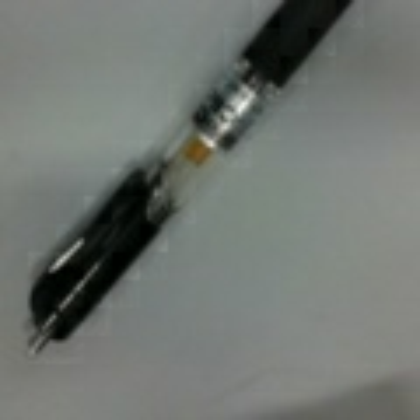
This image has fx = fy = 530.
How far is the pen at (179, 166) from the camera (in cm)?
13.2
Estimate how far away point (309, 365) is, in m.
0.16
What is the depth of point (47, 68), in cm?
12.4
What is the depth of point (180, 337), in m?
0.15
